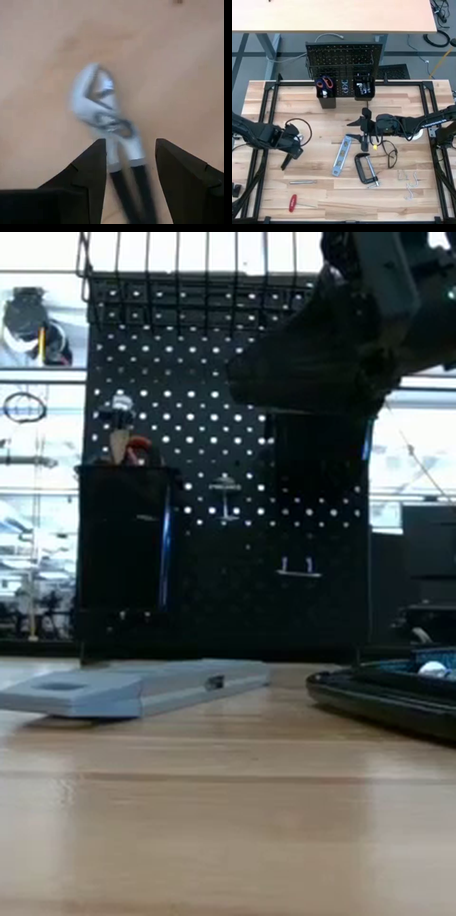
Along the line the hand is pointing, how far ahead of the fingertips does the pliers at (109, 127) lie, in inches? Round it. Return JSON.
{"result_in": 2}

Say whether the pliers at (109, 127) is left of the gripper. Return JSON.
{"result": true}

